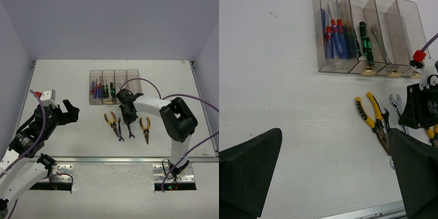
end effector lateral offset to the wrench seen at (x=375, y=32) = Right 10.1 cm
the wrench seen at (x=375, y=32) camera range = 49.6 cm
